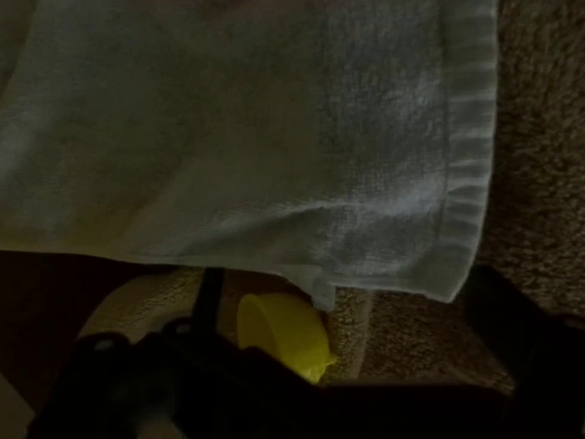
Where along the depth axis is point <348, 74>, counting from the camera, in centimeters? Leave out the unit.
17.7
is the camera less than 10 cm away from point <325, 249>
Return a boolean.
false
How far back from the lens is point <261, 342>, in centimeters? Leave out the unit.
23.7
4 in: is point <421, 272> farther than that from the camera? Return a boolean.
true
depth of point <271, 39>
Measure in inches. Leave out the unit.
7.5
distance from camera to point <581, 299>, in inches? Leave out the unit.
7.6
